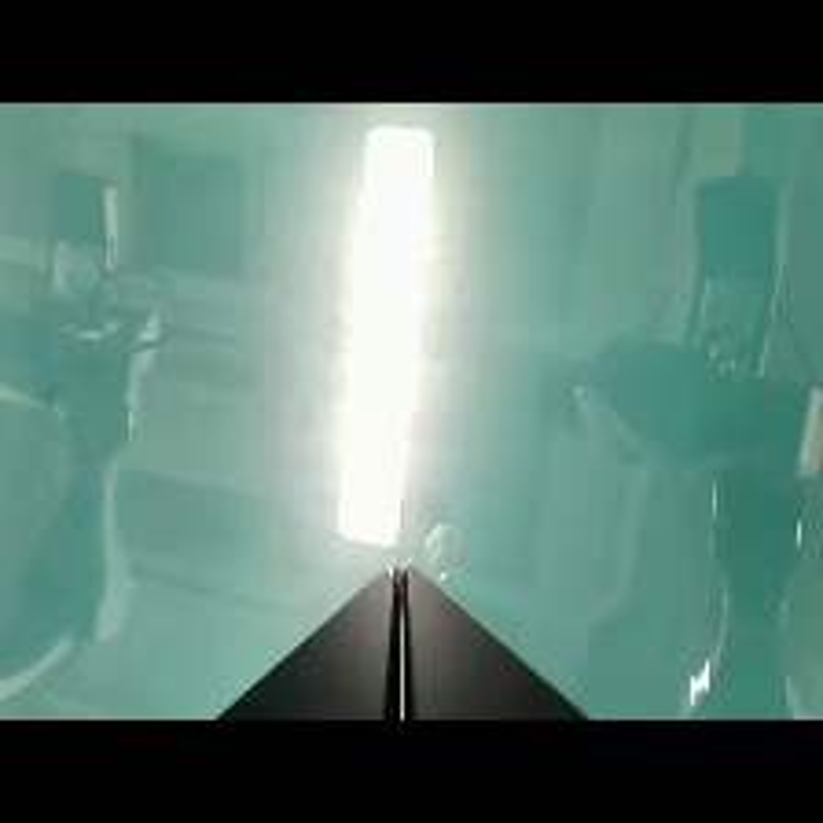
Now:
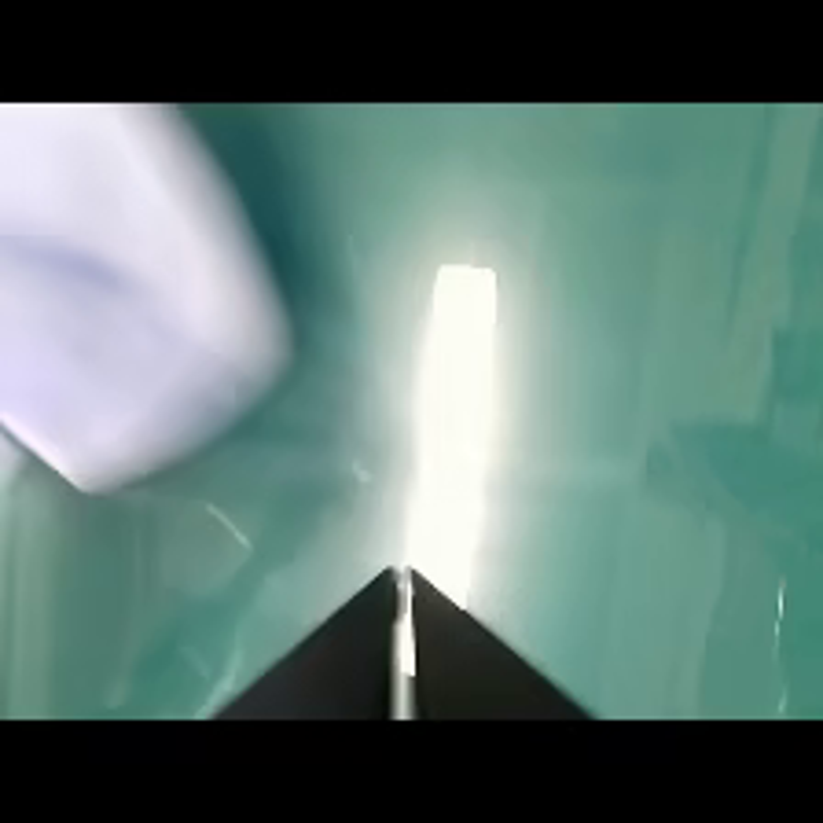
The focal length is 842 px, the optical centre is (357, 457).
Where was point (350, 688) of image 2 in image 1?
on the gripper
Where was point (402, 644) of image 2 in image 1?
moved
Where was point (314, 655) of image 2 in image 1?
on the gripper
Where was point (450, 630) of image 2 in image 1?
on the gripper
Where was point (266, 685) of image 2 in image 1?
on the gripper
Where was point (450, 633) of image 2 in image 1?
on the gripper
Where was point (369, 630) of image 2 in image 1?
on the gripper
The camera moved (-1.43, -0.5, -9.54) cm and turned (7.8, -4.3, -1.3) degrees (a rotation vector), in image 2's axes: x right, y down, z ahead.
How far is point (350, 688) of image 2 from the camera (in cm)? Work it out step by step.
Same point in image 1: it moves with the camera, so can't triangulate
Depth ≈ 13.5 cm
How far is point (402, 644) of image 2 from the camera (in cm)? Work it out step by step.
Same point in image 1: it moved, so can't triangulate
Depth ≈ 17.6 cm
